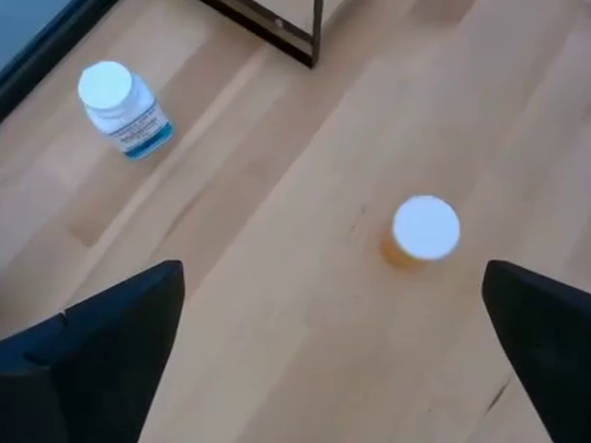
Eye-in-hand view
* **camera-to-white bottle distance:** 32.1 cm
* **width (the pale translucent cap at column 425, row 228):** 4.4 cm
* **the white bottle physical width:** 4.8 cm
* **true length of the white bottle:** 8.6 cm
